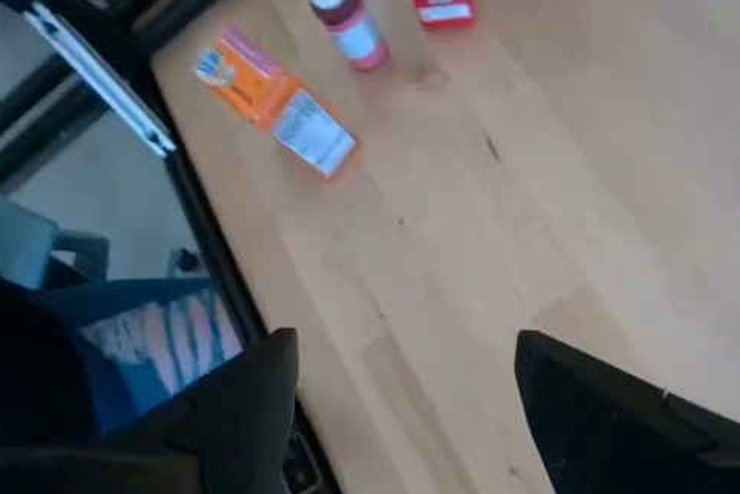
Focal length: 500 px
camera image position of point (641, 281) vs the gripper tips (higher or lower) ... higher
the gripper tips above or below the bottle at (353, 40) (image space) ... below
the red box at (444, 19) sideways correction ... 0.050 metres to the right
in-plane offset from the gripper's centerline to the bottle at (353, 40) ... 0.021 metres to the left; 0.087 metres up
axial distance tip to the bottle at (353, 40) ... 0.319 metres
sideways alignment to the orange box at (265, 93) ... 0.073 metres to the left
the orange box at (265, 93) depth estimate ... 0.302 metres
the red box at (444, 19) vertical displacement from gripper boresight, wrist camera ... 0.103 metres up
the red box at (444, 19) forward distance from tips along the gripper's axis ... 0.332 metres
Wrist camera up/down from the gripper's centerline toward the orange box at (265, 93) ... up
